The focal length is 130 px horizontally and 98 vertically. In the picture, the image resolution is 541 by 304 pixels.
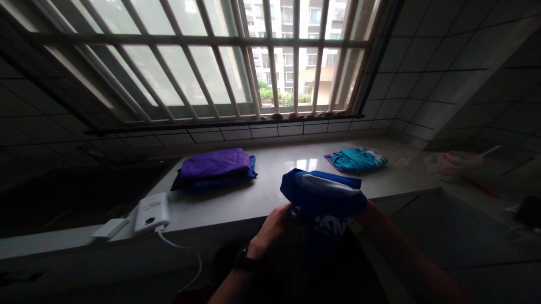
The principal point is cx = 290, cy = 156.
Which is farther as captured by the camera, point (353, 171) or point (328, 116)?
point (328, 116)

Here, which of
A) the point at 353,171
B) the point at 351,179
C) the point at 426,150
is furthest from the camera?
the point at 426,150

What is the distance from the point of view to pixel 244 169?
481 mm

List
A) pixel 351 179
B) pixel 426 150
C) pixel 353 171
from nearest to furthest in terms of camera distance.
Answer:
pixel 351 179, pixel 353 171, pixel 426 150

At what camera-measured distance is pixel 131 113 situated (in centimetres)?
59.0

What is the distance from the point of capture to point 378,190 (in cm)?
48.7

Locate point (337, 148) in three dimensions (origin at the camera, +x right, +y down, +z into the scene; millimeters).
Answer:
(261, -56, 741)

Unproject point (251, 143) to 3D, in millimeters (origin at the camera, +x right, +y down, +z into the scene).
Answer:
(-229, -100, 784)

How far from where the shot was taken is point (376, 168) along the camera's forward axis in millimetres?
560

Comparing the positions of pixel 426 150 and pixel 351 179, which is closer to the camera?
pixel 351 179

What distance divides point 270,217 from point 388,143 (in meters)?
0.818

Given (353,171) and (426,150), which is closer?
(353,171)

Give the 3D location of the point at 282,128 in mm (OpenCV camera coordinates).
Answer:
(-48, -207, 755)

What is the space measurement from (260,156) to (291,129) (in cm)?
27.4

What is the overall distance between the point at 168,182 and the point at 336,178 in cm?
65.7

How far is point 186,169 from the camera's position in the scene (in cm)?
44.3

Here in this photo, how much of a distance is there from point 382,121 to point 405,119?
0.115 meters

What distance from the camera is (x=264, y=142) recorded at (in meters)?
0.801

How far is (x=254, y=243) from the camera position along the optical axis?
0.276 m

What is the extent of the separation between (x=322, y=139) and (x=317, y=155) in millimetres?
202

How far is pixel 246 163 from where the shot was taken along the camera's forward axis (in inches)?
19.51

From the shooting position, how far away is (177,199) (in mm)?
442

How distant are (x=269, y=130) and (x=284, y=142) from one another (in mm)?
137
